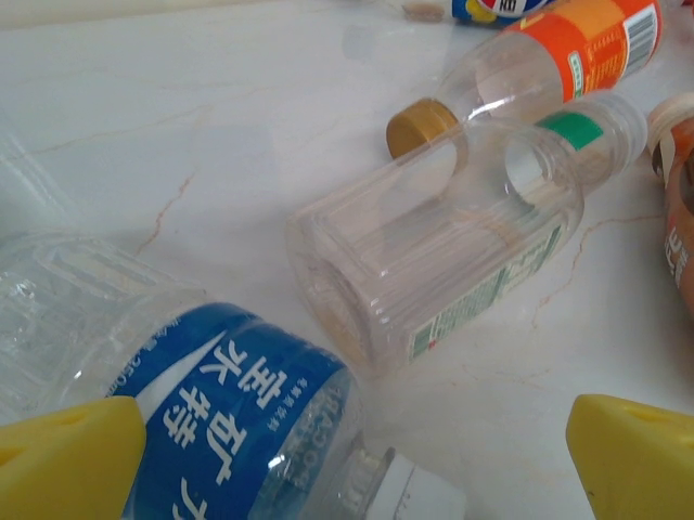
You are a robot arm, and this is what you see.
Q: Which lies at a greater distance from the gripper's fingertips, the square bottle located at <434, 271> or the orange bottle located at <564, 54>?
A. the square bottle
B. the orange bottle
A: B
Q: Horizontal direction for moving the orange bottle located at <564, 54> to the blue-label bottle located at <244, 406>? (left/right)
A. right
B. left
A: B
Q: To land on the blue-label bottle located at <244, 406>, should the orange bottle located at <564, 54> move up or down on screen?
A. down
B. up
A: A
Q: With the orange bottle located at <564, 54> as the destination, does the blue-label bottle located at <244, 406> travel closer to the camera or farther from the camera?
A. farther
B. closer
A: A
